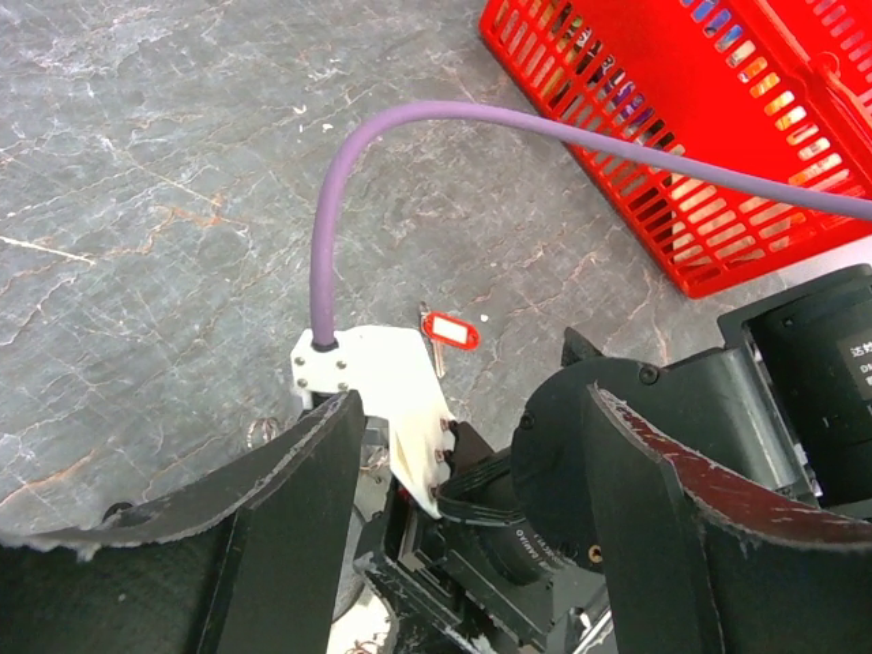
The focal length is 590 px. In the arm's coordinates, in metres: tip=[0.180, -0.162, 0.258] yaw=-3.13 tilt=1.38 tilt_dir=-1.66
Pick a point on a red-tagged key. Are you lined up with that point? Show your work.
Red-tagged key: pixel (447, 330)
Where the gripper would land if lowered straight down: (271, 531)
Offset right in the image ≈ 0.110 m
Offset up in the image ≈ 0.159 m
Image right, in the arm's axes = (cos(yaw), sin(yaw)) = (cos(-3.13), sin(-3.13)) = (-1.000, -0.012)
Image up, in the arm's axes = (-sin(yaw), cos(yaw)) = (0.012, -1.000)
Move = offset right × image right + offset up × image up = 0.110 × (-1.000, -0.012) + 0.159 × (0.012, -1.000) = (-0.108, -0.160) m
New position = tip + move = (0.180, -0.162) + (-0.108, -0.160) = (0.072, -0.322) m
Distance to move = √((-0.108)² + (-0.160)²) = 0.193 m
Lined up (within 0.02 m)? 0.193 ≥ 0.02, so no
